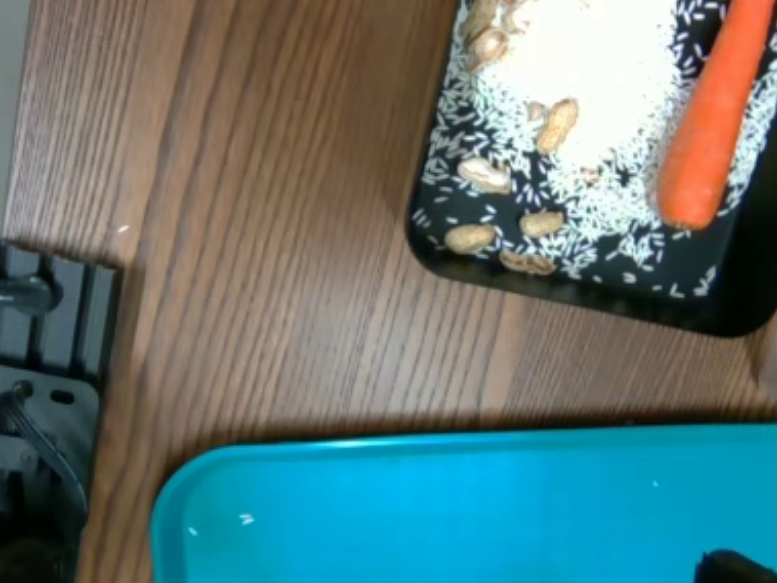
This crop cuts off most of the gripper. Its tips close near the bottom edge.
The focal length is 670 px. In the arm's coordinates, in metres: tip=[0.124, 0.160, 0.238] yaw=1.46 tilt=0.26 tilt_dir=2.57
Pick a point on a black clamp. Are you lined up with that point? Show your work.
Black clamp: pixel (29, 360)
Going straight down, the gripper lands at: (318, 297)
Gap right in the image ≈ -0.134 m
Gap up in the image ≈ -0.026 m
Image right, in the arm's axes = (cos(yaw), sin(yaw)) = (cos(1.46), sin(1.46)) = (0.111, 0.994)
Image up, in the arm's axes = (-sin(yaw), cos(yaw)) = (-0.994, 0.111)
Move = gap right × image right + gap up × image up = -0.134 × (0.111, 0.994) + (-0.026) × (-0.994, 0.111) = (0.011, -0.136) m
Target = tip + move = (0.124, 0.160) + (0.011, -0.136) = (0.135, 0.024) m
Length of the move = √(0.011² + (-0.136)²) = 0.136 m
Lined up (within 0.02 m)? 0.136 ≥ 0.02, so no
